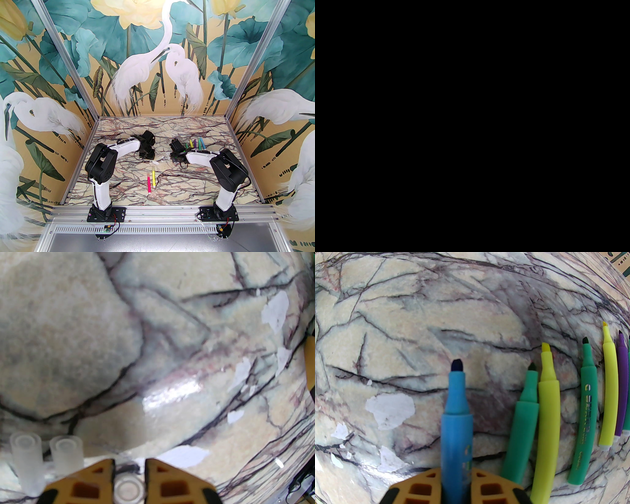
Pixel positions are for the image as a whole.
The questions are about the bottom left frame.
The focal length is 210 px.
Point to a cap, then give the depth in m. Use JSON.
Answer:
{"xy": [128, 490], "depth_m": 0.067}

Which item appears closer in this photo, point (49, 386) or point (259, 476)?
point (49, 386)

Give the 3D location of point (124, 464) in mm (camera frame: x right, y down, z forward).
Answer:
(-17, 49, 107)

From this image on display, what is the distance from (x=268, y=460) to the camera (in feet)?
0.595

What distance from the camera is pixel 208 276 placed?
0.281 ft

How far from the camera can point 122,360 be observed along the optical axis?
0.279 ft

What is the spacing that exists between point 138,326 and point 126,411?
0.129 ft

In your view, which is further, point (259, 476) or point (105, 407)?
point (259, 476)

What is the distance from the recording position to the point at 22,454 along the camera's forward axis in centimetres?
7.3

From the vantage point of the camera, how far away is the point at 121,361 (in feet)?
0.279

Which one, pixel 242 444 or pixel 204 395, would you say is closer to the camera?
pixel 204 395

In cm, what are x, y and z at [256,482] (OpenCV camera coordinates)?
(12.5, 12.7, 19.7)

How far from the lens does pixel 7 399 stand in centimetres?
7.2

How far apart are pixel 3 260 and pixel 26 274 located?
1.4 centimetres

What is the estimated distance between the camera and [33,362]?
7.1cm

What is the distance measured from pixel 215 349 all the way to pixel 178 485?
6.6cm

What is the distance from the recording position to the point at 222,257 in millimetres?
85

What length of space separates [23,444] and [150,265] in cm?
9.6
